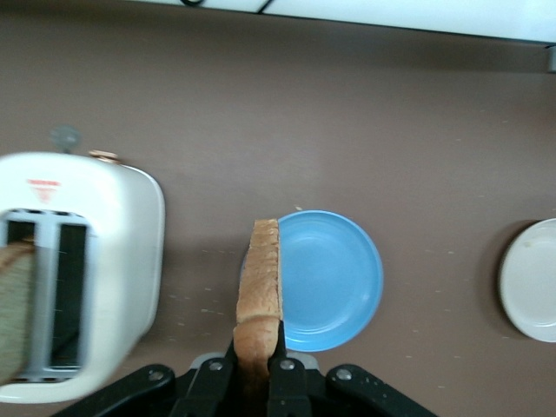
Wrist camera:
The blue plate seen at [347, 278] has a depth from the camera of 49.0 cm.
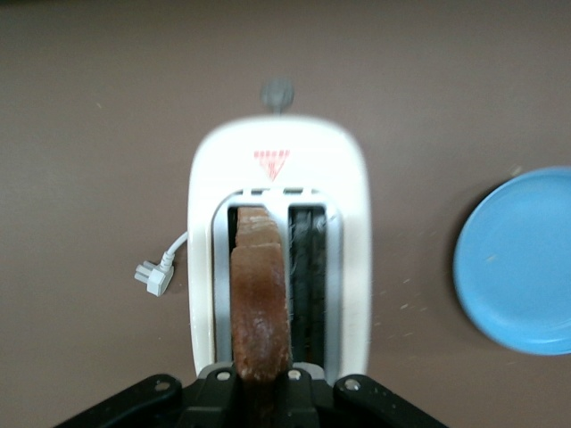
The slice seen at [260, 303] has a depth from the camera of 11.1 cm.
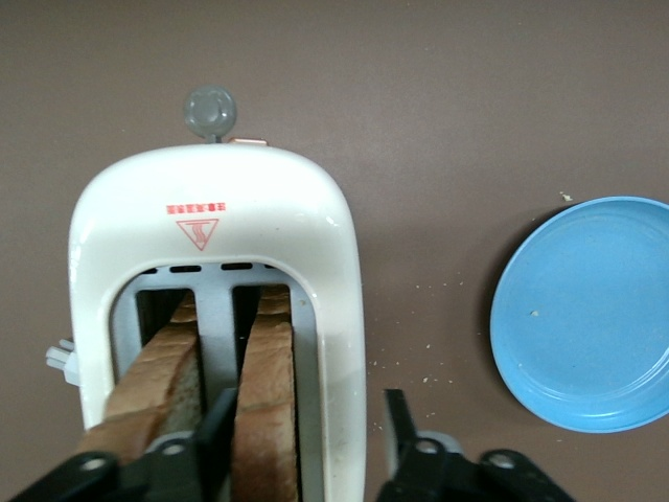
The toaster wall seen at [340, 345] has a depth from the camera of 17.8 cm.
